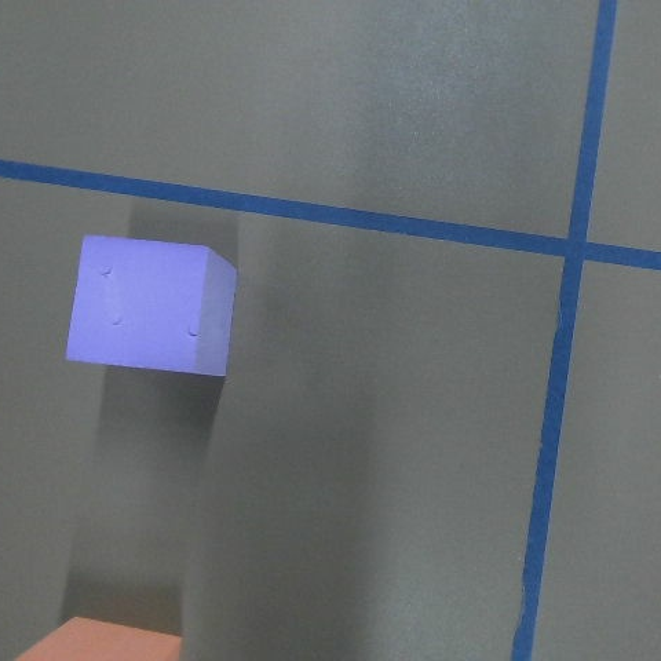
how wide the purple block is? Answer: roughly 0.079 metres
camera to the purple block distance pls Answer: roughly 0.298 metres
